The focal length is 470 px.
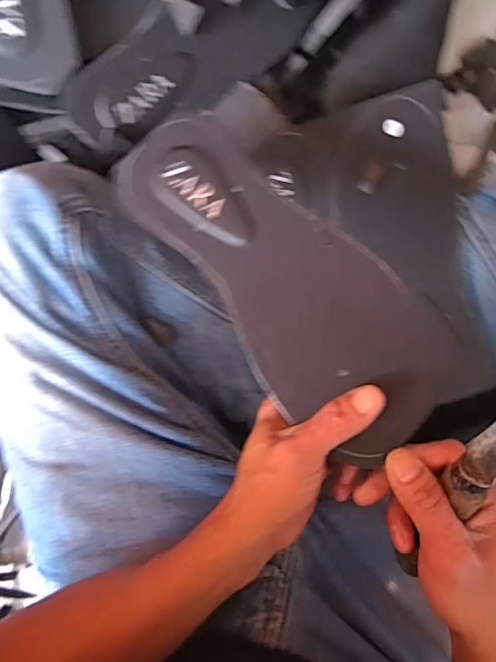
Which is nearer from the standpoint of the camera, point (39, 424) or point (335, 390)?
point (335, 390)

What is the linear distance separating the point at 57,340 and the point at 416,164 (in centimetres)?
29.9

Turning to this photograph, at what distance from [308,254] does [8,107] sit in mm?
265

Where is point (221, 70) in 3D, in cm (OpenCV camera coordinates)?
(-2.0, -20.8, 37.7)

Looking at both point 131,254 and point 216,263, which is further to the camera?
point 131,254

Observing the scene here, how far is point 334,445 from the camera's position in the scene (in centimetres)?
26.0

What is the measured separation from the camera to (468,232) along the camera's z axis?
0.374 m

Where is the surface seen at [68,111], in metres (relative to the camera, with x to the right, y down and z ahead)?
(-0.129, -0.160, 0.358)

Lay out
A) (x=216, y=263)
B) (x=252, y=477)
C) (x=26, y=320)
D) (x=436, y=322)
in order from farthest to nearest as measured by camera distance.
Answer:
1. (x=436, y=322)
2. (x=26, y=320)
3. (x=216, y=263)
4. (x=252, y=477)

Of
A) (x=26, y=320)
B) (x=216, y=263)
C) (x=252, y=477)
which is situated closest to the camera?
(x=252, y=477)

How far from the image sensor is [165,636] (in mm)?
289

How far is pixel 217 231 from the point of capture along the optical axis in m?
0.305

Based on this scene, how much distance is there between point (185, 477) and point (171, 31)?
337 mm

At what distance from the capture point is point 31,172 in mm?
342

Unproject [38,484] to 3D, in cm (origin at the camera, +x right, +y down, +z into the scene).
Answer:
(-15.1, 11.2, 36.8)

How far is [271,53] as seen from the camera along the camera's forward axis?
382 mm

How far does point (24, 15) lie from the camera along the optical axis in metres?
0.331

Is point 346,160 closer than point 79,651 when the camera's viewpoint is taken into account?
No

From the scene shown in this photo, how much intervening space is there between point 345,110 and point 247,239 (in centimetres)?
15.4

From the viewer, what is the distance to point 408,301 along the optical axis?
0.269 m

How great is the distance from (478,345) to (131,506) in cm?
30.5

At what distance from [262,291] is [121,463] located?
17.2 centimetres

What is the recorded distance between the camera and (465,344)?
1.230 ft
